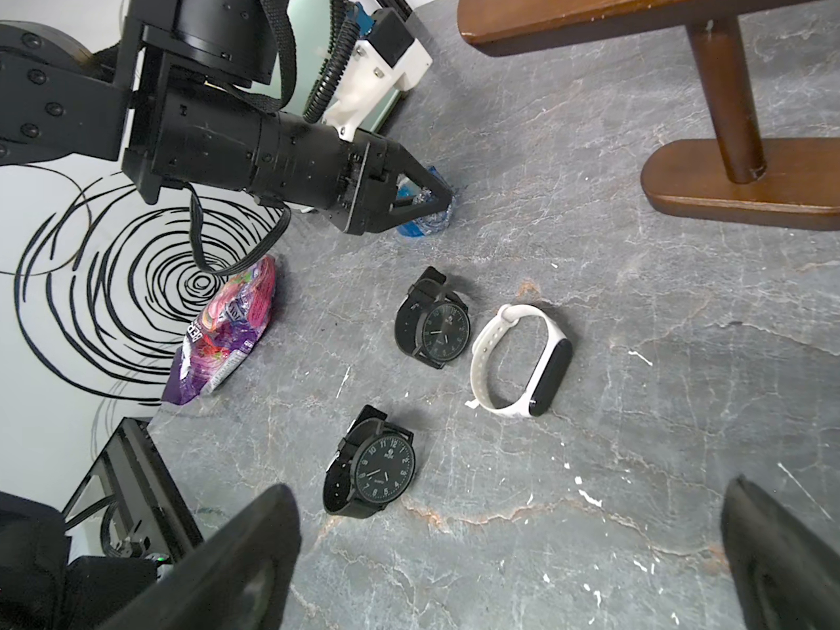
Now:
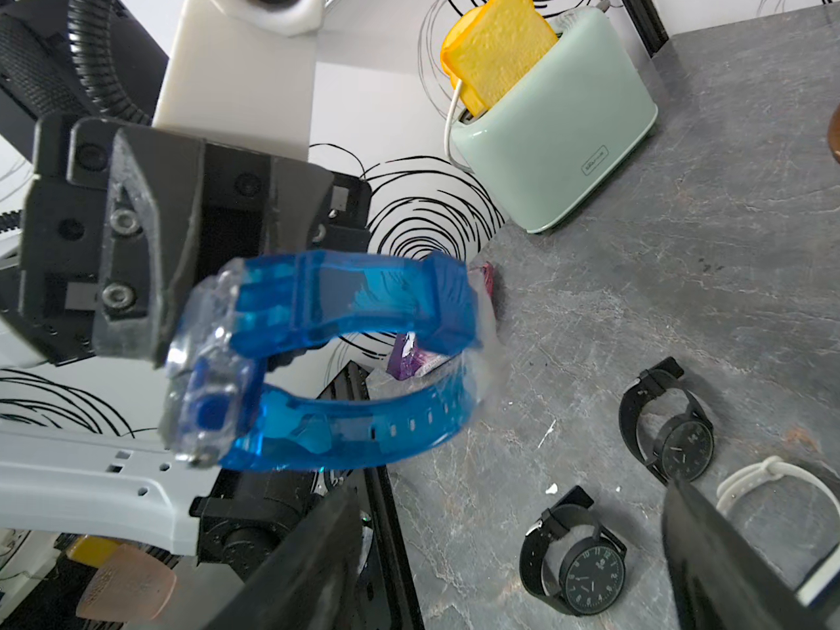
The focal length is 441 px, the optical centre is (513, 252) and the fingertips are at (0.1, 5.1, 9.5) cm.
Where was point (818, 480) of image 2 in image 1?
[536, 308]
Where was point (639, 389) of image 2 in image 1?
[411, 304]
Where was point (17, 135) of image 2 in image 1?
out of view
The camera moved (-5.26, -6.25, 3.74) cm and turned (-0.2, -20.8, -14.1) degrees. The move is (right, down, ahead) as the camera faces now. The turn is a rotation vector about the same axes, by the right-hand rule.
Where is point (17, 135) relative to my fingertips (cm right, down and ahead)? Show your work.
Same point in image 1: out of view, so can't triangulate
Depth by eye ≈ 19.0 cm
Right of the camera ≈ -21.5 cm
Down from the camera ≈ -4.7 cm
Offset = (right, down, depth) − fingertips = (-21.5, -4.7, 19.0) − (0.1, 5.1, 9.5) = (-21.6, -9.8, 9.5) cm
Would the fingertips close on that exact spot? no
